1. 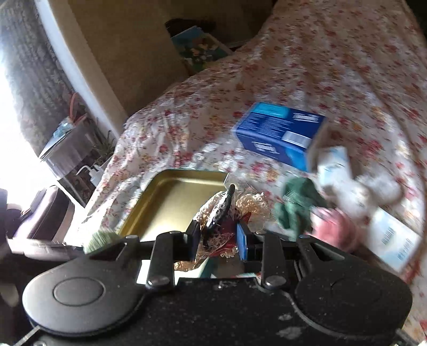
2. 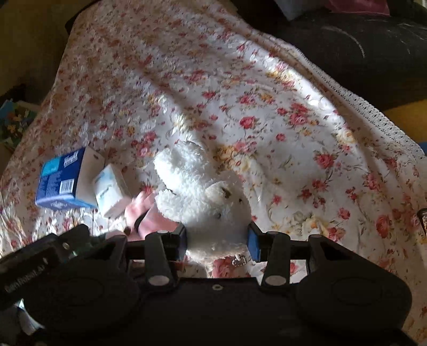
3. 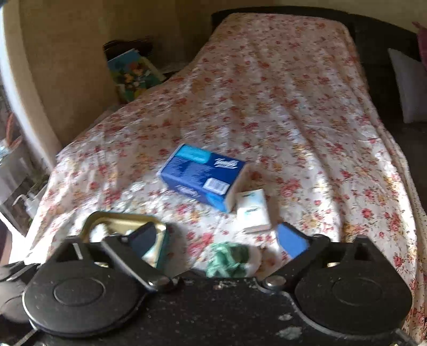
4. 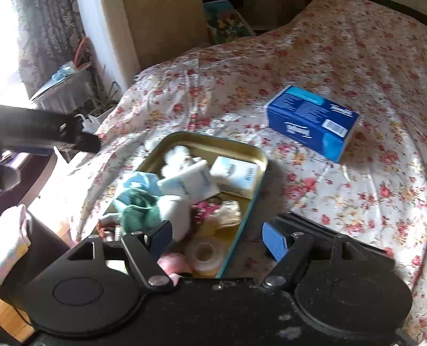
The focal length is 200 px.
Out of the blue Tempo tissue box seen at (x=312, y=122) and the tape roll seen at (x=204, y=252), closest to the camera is the tape roll.
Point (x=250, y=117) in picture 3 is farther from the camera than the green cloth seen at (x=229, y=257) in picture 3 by 34 centimeters.
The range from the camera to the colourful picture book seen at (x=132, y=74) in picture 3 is 78 centimeters.
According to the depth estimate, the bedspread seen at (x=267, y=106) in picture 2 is 28 centimeters from the camera.
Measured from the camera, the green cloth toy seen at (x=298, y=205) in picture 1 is 23 centimeters away.
